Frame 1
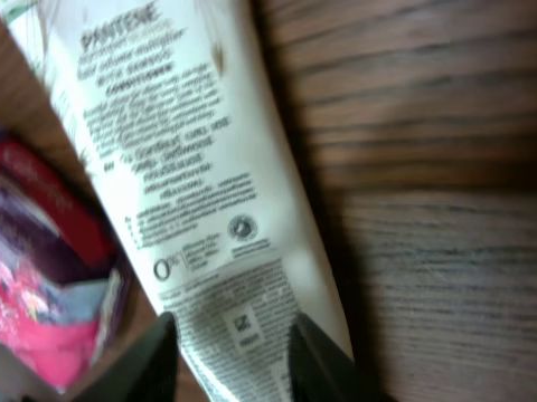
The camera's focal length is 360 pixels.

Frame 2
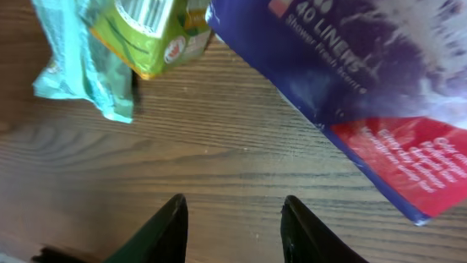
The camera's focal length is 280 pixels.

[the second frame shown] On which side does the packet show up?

Right

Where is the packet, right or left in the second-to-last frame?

Left

